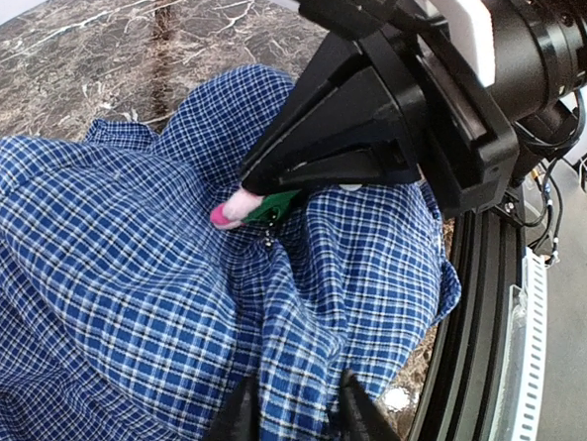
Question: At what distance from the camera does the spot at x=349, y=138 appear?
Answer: 11.3 centimetres

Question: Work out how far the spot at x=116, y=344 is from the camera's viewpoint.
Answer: 9.2 centimetres

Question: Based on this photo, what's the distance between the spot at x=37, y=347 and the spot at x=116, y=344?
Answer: 11.2 centimetres

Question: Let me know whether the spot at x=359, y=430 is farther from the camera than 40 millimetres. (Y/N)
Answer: Y

